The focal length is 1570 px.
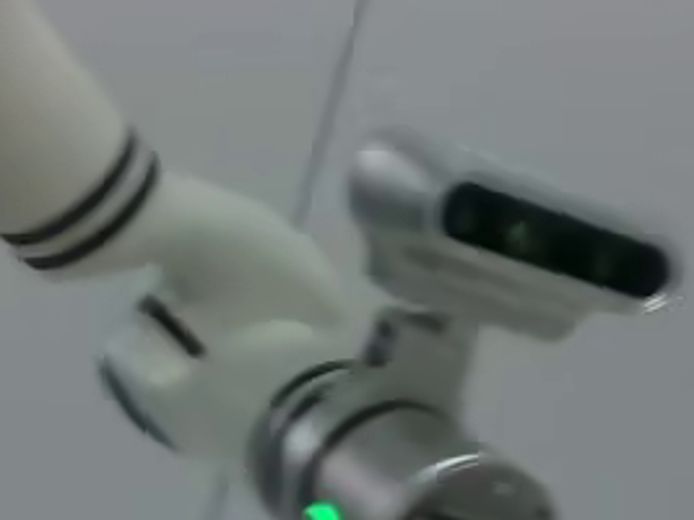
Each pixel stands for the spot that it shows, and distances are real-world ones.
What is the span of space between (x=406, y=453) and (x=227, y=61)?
1.332 ft

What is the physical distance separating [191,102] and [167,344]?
317mm

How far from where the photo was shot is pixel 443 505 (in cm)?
45.0

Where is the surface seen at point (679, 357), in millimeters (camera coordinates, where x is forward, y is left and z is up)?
(880, -186, -55)

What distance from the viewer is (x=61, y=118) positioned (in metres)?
0.47

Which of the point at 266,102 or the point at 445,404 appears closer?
the point at 445,404

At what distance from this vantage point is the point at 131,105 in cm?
82.0

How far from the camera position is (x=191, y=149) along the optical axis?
827 millimetres

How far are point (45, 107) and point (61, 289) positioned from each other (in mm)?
355

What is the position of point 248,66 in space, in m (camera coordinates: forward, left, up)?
(0.832, 0.052, 0.101)

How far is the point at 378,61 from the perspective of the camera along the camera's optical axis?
844 millimetres

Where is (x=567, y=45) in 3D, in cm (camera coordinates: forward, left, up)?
(86.4, -11.9, 11.6)

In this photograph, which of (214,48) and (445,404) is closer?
(445,404)

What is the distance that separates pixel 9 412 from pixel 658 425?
1.169 feet

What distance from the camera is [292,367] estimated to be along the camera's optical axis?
50.7 cm

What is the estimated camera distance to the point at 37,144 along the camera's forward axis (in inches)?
18.47

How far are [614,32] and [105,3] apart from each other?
0.27 m

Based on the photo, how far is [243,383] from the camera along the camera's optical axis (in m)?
0.51

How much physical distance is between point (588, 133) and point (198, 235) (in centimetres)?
40.3

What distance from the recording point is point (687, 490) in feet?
2.89
